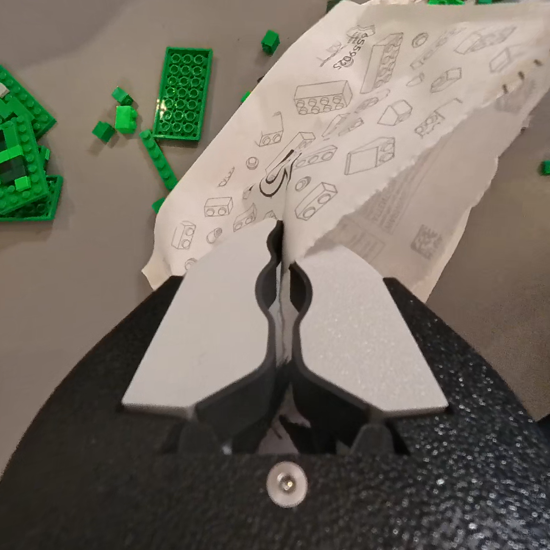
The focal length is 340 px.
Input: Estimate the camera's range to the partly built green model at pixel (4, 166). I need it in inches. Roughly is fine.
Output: 9
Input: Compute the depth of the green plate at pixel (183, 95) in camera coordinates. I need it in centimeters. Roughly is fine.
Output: 22
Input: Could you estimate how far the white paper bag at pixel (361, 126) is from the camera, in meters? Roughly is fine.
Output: 0.11
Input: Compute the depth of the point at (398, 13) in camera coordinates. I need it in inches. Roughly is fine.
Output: 5
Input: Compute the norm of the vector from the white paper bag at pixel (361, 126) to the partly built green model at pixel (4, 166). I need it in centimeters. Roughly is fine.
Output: 23
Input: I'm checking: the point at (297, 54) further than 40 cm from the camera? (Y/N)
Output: N.
